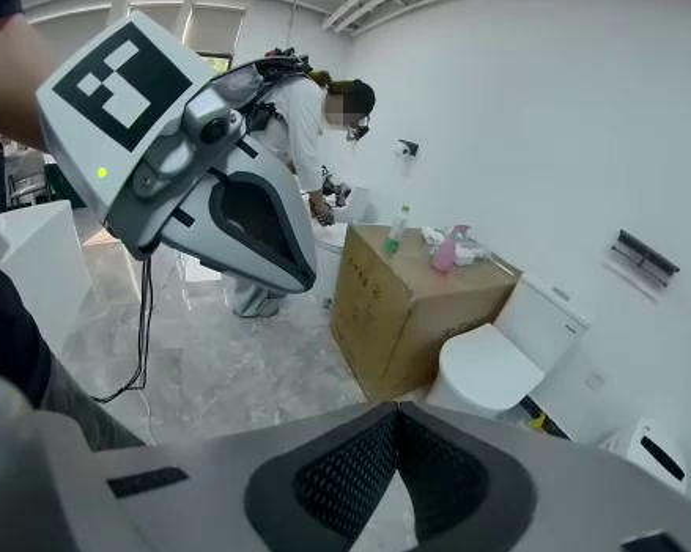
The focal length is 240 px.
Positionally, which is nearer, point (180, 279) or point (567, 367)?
point (567, 367)

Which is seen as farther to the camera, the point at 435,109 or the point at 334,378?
the point at 435,109

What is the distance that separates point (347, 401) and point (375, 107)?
9.149 ft

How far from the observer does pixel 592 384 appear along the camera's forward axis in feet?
2.30

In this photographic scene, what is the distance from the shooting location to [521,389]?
0.69 meters

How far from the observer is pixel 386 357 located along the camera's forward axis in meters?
0.87

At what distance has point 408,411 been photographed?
90 mm

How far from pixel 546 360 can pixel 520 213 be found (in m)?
0.81

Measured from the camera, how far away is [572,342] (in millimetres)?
659

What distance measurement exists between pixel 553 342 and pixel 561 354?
0.06 metres

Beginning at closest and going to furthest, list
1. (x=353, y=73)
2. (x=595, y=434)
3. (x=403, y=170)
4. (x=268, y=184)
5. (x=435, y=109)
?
1. (x=268, y=184)
2. (x=595, y=434)
3. (x=435, y=109)
4. (x=403, y=170)
5. (x=353, y=73)

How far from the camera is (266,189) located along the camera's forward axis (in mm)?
165

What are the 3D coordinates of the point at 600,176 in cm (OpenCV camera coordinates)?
(111.9, -48.7, 65.8)

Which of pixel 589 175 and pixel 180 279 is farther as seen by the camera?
pixel 180 279

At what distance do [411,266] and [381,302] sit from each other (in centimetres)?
18.4

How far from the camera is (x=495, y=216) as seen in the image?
1.22 m

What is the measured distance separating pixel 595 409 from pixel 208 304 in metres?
2.29

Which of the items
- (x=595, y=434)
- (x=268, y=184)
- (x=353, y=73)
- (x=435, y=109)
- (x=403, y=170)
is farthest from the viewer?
(x=353, y=73)

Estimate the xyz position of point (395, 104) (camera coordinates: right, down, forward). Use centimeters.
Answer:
(41.6, -168.2, 202.4)

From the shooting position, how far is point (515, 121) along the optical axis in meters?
1.02

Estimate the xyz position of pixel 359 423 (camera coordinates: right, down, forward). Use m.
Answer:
(0.003, 0.056, 0.082)

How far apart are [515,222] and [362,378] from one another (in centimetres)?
118.1

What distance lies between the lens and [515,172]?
106.9 centimetres
